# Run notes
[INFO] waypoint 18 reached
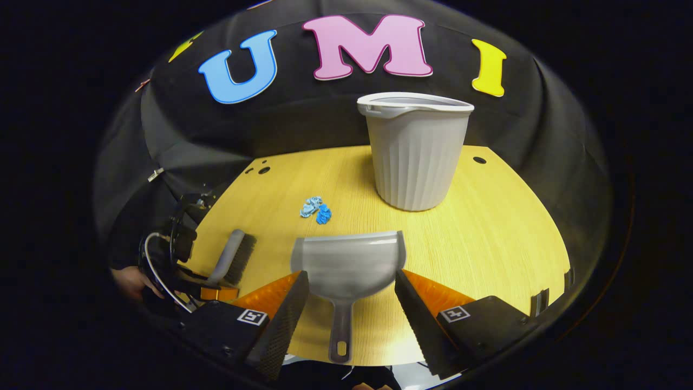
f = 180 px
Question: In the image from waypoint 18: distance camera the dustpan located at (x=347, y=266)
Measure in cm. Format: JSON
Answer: {"result_cm": 29.4}

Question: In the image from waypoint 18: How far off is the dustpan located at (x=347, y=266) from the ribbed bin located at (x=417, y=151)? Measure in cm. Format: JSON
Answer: {"result_cm": 25.4}

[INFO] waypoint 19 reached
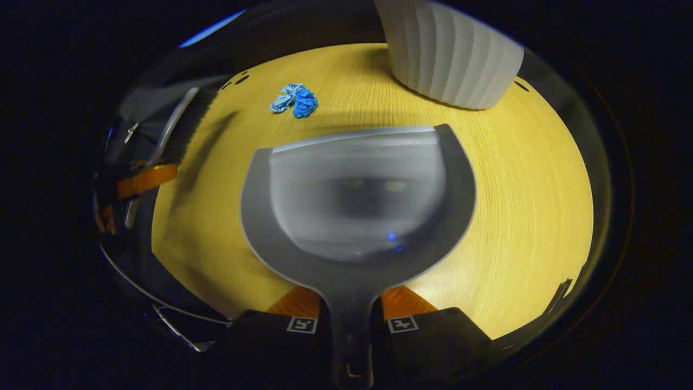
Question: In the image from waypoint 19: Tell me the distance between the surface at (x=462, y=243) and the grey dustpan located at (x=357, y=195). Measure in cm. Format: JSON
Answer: {"result_cm": 11.4}

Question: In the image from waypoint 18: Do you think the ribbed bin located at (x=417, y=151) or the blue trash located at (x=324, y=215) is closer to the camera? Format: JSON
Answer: {"result": "ribbed bin"}

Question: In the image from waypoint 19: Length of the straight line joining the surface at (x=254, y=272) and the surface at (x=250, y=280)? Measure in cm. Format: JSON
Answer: {"result_cm": 1.5}

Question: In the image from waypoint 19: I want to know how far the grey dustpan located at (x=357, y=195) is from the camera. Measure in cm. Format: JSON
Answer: {"result_cm": 15.9}

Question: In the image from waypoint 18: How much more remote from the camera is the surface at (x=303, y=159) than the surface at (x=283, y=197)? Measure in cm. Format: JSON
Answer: {"result_cm": 17.4}

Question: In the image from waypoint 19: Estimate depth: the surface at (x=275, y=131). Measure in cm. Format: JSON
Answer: {"result_cm": 21.1}

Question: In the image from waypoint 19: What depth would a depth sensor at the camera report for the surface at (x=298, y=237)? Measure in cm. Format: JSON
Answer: {"result_cm": 15.5}

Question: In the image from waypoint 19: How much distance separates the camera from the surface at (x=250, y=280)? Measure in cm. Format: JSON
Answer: {"result_cm": 16.2}

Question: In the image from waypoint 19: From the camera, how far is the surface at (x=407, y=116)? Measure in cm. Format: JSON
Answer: {"result_cm": 18.6}

